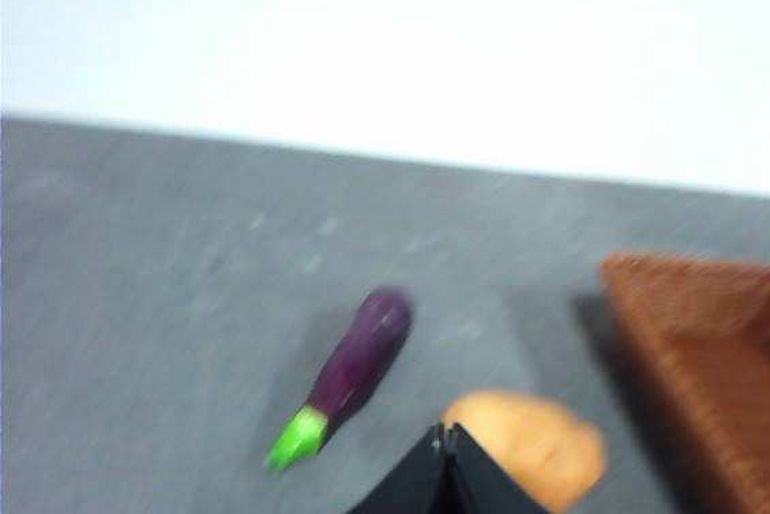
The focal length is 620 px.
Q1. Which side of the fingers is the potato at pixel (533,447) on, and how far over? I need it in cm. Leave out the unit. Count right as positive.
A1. +4.5

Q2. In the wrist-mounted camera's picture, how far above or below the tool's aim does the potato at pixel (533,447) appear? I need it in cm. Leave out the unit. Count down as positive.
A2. +10.3

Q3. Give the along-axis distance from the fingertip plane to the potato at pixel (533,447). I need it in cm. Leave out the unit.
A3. 16.2

